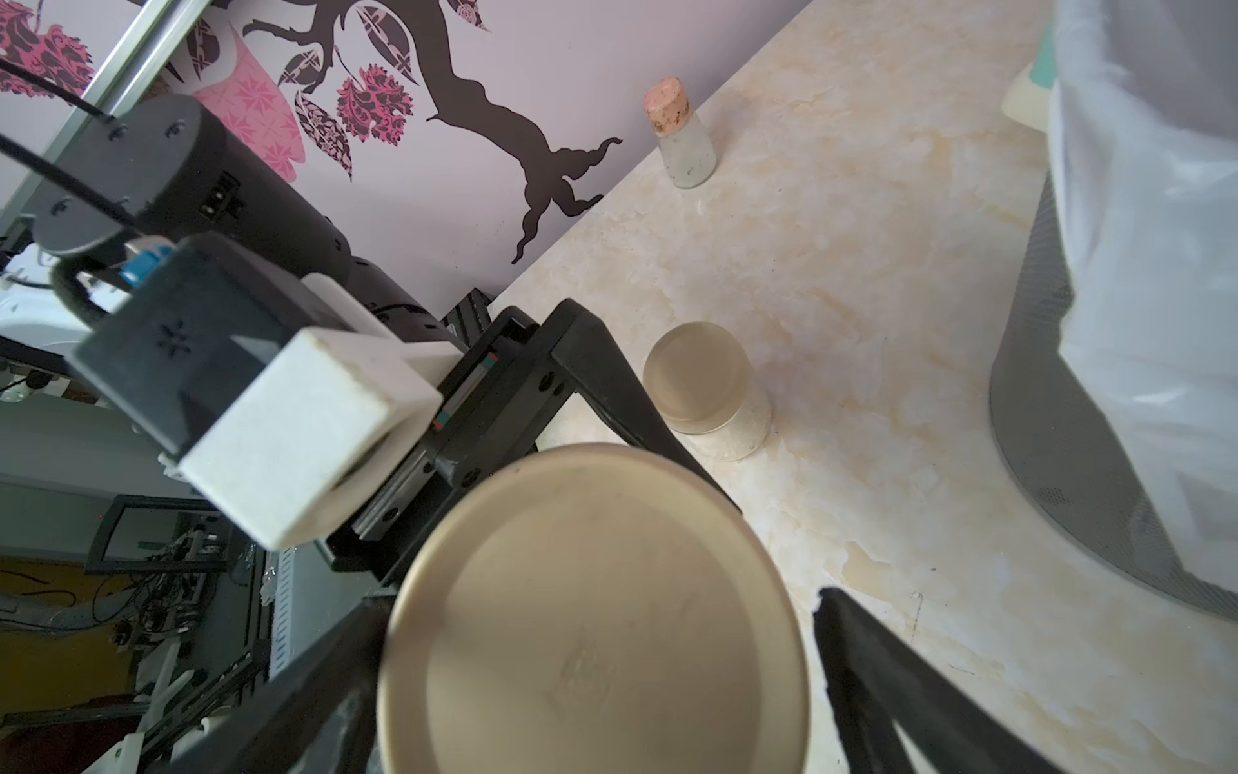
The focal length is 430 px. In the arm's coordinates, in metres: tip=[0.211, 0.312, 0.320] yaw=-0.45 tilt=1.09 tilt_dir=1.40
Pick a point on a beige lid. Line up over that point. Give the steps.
Beige lid: pixel (595, 633)
Where the gripper would land: (606, 619)
Gap right in the image: about 0.001 m
Gap up in the image: about -0.002 m
Image right, in the arm's axes = (cos(yaw), sin(yaw)) = (cos(-0.45), sin(-0.45)) = (0.900, -0.435)
Image up, in the arm's axes = (-sin(yaw), cos(yaw)) = (0.435, 0.900)
Move = gap right * image right + gap up * image up = 0.001 * (0.900, -0.435) + (-0.002) * (0.435, 0.900) = (0.000, -0.002) m
New position = tip + move = (0.211, 0.312) + (0.000, -0.002) = (0.211, 0.310) m
Length of the move = sqrt(0.000^2 + (-0.002)^2) = 0.002 m
Already lined up (within 0.02 m)? 0.002 < 0.02, so yes
